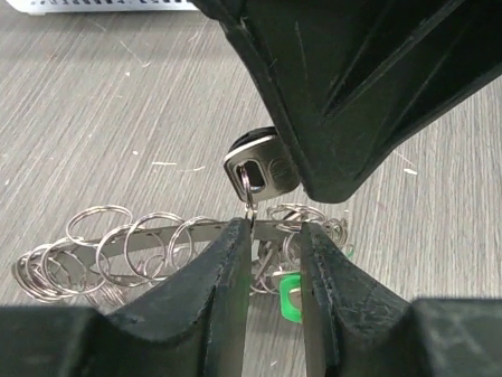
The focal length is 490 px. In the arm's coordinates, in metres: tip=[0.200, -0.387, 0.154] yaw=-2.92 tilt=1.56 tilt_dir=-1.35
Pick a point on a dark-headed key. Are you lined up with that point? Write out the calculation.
Dark-headed key: at (254, 169)
Where the gripper would land if it went straight down: (273, 229)
Offset right in the picture: about -0.004 m
Offset up in the picture: about 0.005 m
Picture right, in the arm's axes = (cos(yaw), sin(yaw)) = (cos(-2.92), sin(-2.92)) = (-0.976, -0.220)
Picture up, in the arm's axes = (-sin(yaw), cos(yaw)) = (0.220, -0.976)
Move = offset right * picture right + offset up * picture up = -0.004 * (-0.976, -0.220) + 0.005 * (0.220, -0.976) = (0.005, -0.004) m
Goal = tip + move = (0.200, -0.387) + (0.005, -0.004) = (0.205, -0.391) m
Distance to move = sqrt(0.005^2 + (-0.004)^2) = 0.006 m
Lined up (within 0.02 m)? 0.006 < 0.02, so yes
